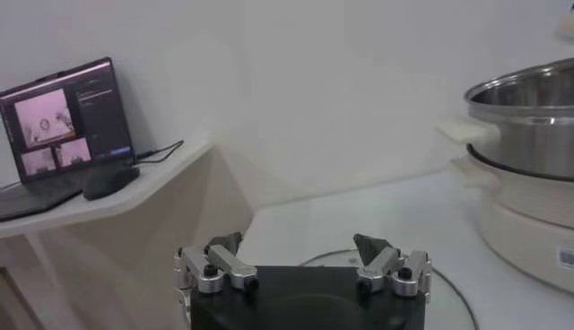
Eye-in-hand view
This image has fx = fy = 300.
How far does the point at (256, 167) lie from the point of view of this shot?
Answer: About 0.752 m.
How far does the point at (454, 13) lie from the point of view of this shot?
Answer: About 0.598 m.
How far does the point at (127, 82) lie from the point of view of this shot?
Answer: About 0.718 m.
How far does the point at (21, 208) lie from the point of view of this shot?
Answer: About 0.508 m.
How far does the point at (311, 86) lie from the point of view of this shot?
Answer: About 0.674 m.
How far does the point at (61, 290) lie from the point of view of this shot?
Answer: About 0.967 m.
